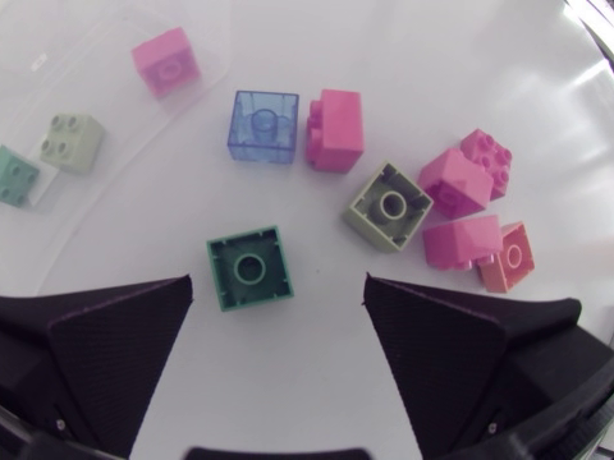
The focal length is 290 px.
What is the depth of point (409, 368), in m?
0.069
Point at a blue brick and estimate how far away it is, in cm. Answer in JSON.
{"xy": [261, 141], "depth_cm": 13.1}
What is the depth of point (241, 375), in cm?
12.9
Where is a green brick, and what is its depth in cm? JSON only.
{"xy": [247, 261], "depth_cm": 12.4}
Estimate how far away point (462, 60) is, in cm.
17.0
